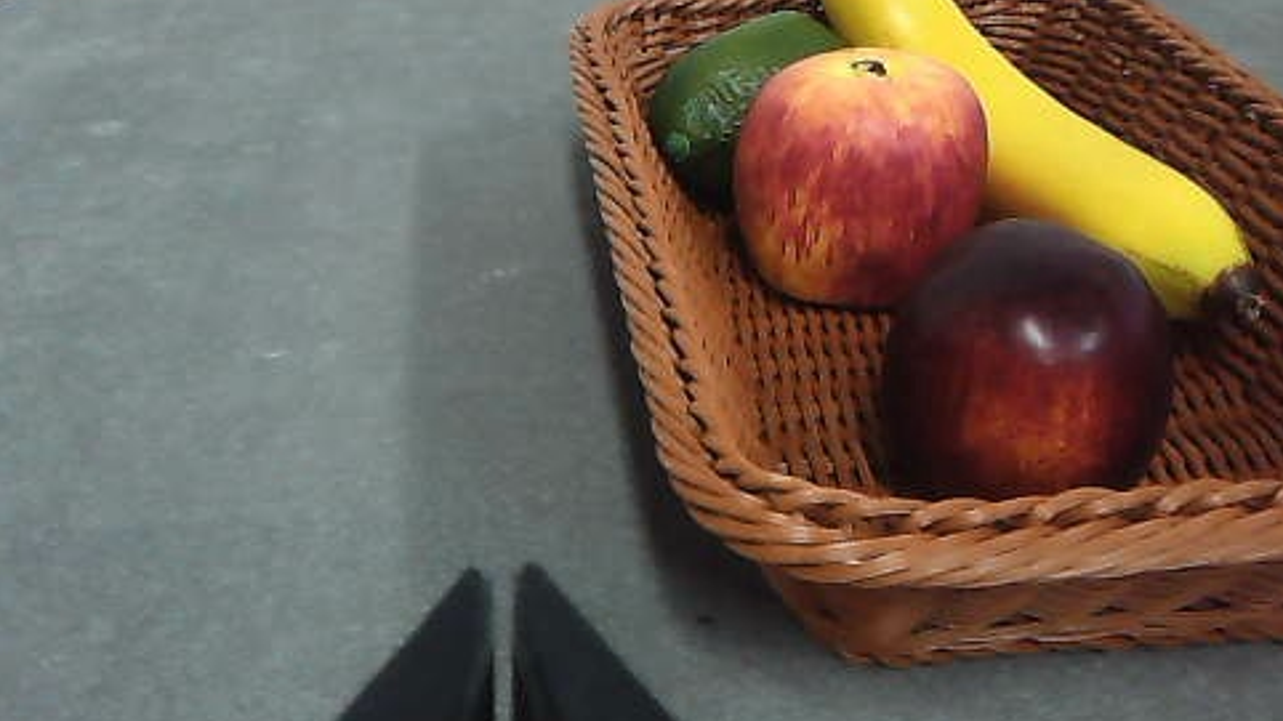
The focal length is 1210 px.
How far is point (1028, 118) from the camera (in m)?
0.363
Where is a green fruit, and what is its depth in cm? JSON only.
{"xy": [701, 105], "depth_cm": 38.5}
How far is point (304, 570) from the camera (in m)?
0.293
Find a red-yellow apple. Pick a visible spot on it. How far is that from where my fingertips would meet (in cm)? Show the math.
Where the fingertips would meet: at (514, 603), depth ≈ 12.3 cm
Red-yellow apple: at (861, 163), depth ≈ 31.9 cm
Forward = object depth − fingertip depth = 31.9 − 12.3 = 19.6 cm
Right of the fingertips ≈ 9.3 cm
Down from the fingertips ≈ -6.9 cm
Straight-line distance = √(forward² + right² + down²) = √(19.6² + 9.3² + (-6.9)²) = 22.8 cm
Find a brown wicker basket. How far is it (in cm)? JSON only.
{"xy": [1204, 552], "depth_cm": 20.4}
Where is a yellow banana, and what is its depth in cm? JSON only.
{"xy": [1066, 171], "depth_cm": 34.3}
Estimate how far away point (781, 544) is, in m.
0.211
